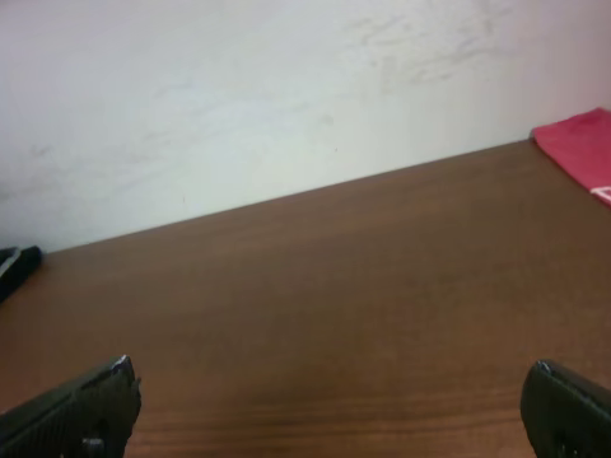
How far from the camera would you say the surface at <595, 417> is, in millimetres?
The depth is 68 millimetres.
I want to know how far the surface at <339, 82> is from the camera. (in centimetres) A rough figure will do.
The depth is 56 centimetres.
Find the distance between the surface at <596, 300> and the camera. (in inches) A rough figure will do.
About 12 inches from the camera.
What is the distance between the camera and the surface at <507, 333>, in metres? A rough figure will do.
Approximately 0.30 metres.
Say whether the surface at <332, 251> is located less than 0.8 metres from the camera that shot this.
Yes.
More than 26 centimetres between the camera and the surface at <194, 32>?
Yes.
